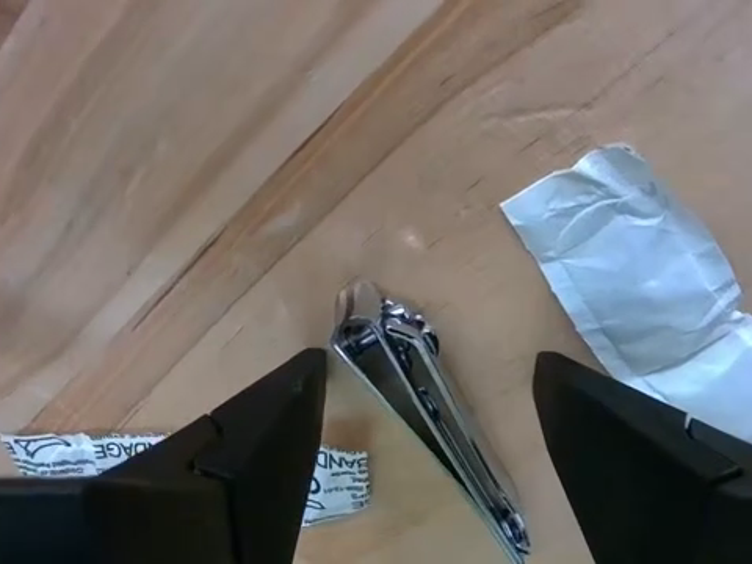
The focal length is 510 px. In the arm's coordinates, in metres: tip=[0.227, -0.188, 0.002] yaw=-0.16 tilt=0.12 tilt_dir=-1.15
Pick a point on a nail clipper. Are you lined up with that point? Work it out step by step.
Nail clipper: at (425, 415)
Where the gripper would land: (427, 374)
Gap right in the image ~ -0.001 m
Gap up in the image ~ -0.005 m
Image right, in the arm's axes = (cos(yaw), sin(yaw)) = (cos(-0.16), sin(-0.16)) = (0.987, -0.159)
Image up, in the arm's axes = (-sin(yaw), cos(yaw)) = (0.159, 0.987)
Move = gap right * image right + gap up * image up = -0.001 * (0.987, -0.159) + (-0.005) * (0.159, 0.987) = (-0.002, -0.005) m
New position = tip + move = (0.227, -0.188) + (-0.002, -0.005) = (0.225, -0.193) m
Distance to move = sqrt((-0.002)**2 + (-0.005)**2) = 0.005 m
Lined up (within 0.02 m)? 0.005 < 0.02, so yes
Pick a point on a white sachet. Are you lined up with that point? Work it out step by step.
White sachet: at (660, 307)
Where the gripper would land: (427, 374)
Gap right in the image ~ 0.044 m
Gap up in the image ~ 0.019 m
Image right, in the arm's axes = (cos(yaw), sin(yaw)) = (cos(-0.16), sin(-0.16)) = (0.987, -0.159)
Image up, in the arm's axes = (-sin(yaw), cos(yaw)) = (0.159, 0.987)
Move = gap right * image right + gap up * image up = 0.044 * (0.987, -0.159) + 0.019 * (0.159, 0.987) = (0.046, 0.012) m
New position = tip + move = (0.227, -0.188) + (0.046, 0.012) = (0.273, -0.176) m
Distance to move = sqrt(0.046**2 + 0.012**2) = 0.048 m
Lined up (within 0.02 m)? 0.048 >= 0.02, so no
